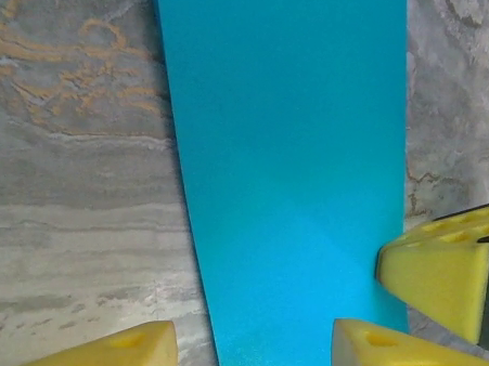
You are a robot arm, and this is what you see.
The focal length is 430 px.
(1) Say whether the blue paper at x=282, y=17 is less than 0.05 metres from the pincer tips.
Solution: no
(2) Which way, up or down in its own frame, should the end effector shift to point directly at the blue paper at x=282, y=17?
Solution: up
